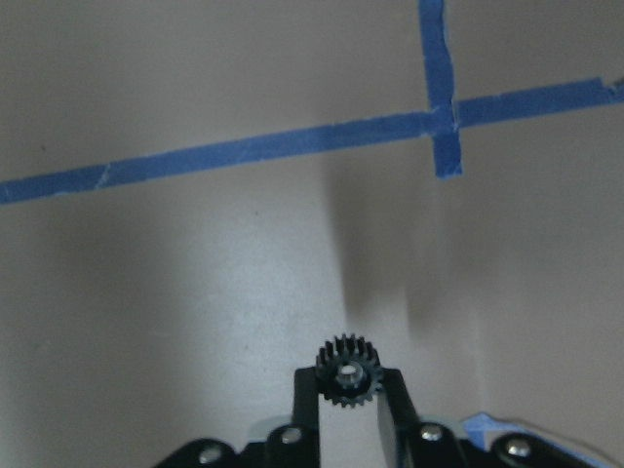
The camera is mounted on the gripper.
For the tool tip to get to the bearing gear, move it 0.00 m to the right, 0.01 m up and 0.01 m back.
